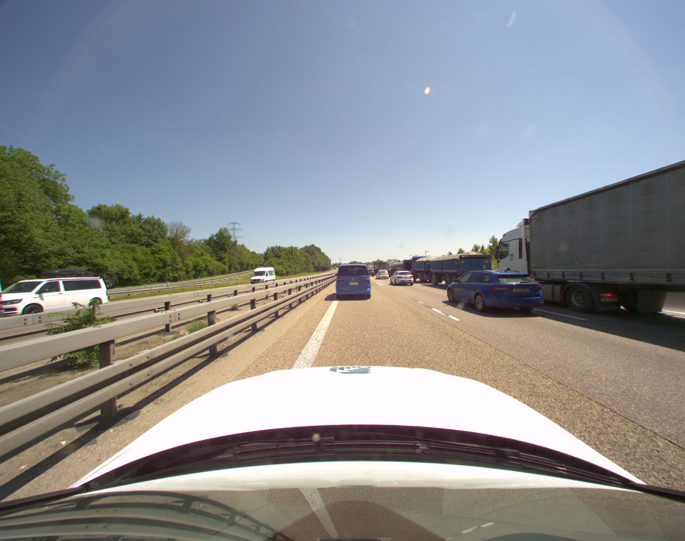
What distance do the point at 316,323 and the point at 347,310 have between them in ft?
8.08

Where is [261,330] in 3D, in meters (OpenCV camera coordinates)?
(-2.22, 1.59, 6.66)

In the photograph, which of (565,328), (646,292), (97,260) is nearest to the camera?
(565,328)

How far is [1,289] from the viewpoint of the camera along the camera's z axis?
874 centimetres

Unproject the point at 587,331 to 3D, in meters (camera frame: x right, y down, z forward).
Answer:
(5.65, 1.46, 6.05)

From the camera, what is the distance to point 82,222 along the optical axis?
3720cm

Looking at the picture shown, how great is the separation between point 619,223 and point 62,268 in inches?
778

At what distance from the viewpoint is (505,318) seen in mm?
7723

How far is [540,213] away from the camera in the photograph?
1039cm

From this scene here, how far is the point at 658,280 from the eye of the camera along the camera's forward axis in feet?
21.1

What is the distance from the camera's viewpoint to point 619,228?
736 centimetres

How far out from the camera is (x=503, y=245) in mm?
13200

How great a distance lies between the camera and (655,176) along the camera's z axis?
6.48 meters

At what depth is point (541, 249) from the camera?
10.4 m

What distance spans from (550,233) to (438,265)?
13.8 meters

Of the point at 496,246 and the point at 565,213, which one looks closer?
the point at 565,213

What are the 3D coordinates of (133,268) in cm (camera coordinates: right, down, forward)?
(-3585, -10, 4302)

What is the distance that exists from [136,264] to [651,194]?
59.1 meters

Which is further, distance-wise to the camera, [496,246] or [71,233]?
[71,233]

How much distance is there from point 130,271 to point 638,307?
187ft

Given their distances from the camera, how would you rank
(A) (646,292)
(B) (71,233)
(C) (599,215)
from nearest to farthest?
(A) (646,292) → (C) (599,215) → (B) (71,233)

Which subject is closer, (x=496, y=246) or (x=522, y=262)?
(x=522, y=262)

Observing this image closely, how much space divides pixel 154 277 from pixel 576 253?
6113cm
